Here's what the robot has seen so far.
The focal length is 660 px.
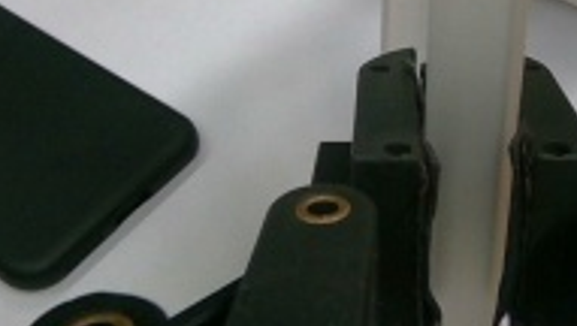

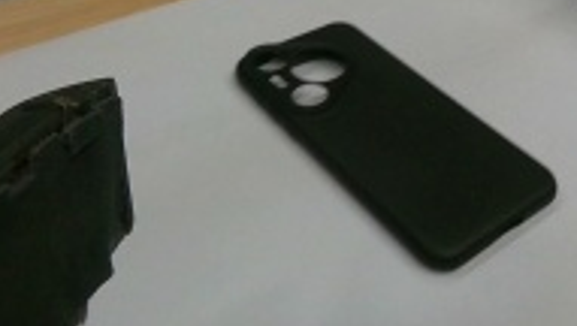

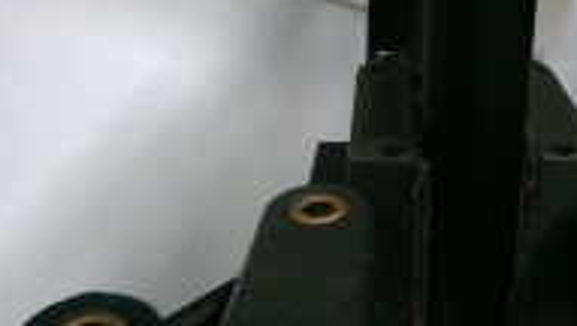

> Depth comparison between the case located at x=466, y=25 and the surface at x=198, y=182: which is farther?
Looking at the case located at x=466, y=25 and the surface at x=198, y=182, the one further back is the surface at x=198, y=182.
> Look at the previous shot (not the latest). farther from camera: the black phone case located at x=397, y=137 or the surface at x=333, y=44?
Looking at the black phone case located at x=397, y=137 and the surface at x=333, y=44, the one further back is the surface at x=333, y=44.
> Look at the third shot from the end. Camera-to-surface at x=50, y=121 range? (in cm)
The surface at x=50, y=121 is at a depth of 24.7 cm.
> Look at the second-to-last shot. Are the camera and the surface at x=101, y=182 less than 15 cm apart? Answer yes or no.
yes
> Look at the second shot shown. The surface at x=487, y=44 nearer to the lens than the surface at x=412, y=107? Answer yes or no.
no
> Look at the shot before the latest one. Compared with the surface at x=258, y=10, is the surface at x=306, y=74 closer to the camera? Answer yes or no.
yes
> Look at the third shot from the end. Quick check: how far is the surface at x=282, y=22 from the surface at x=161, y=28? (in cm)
The segment joining the surface at x=282, y=22 and the surface at x=161, y=28 has a length of 5.2 cm.
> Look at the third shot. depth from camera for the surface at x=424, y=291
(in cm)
The depth at the surface at x=424, y=291 is 8.2 cm.
